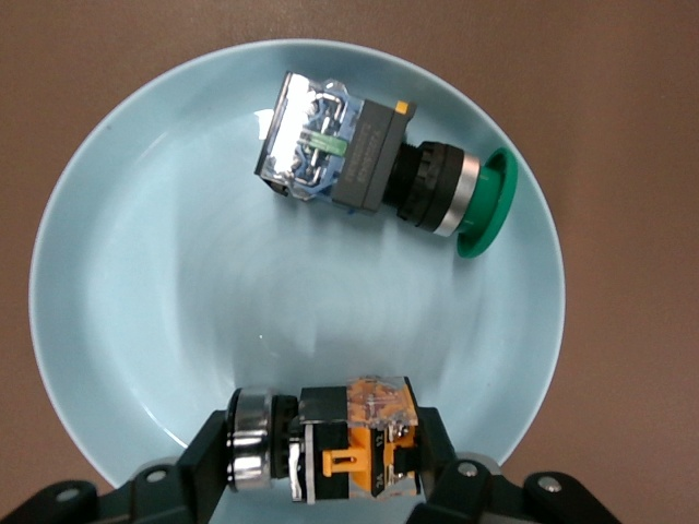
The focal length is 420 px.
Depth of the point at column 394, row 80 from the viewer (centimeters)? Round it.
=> 14 centimeters.
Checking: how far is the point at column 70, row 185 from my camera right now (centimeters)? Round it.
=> 14 centimeters.
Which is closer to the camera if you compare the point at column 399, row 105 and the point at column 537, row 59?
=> The point at column 399, row 105.
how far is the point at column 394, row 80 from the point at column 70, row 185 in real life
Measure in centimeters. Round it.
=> 11 centimeters.
